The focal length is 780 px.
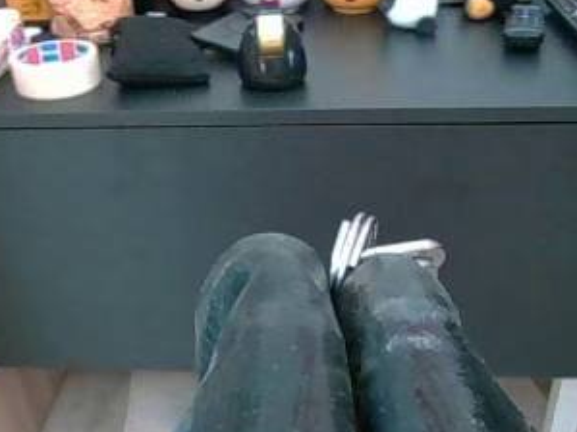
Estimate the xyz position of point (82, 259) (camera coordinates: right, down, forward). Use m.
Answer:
(-0.233, 0.049, 0.861)

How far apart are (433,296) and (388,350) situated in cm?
1.4

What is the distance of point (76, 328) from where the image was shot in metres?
0.91

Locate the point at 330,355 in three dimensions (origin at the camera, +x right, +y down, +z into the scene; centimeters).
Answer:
(0.4, 1.2, 6.6)

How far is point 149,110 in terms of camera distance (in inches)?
30.63

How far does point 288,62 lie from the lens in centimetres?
79.2

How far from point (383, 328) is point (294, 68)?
744 millimetres

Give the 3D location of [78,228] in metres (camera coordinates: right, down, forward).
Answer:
(-0.231, 0.014, 0.841)

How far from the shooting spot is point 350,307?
0.08 metres

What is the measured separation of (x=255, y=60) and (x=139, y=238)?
22.8 centimetres

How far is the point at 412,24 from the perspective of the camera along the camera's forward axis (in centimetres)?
93.1

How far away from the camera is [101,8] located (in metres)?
0.93

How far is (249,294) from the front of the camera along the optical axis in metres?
0.08

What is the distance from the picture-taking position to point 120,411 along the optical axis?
1.18 meters

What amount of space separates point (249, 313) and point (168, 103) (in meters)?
0.74

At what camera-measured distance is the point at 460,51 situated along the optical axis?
870 mm
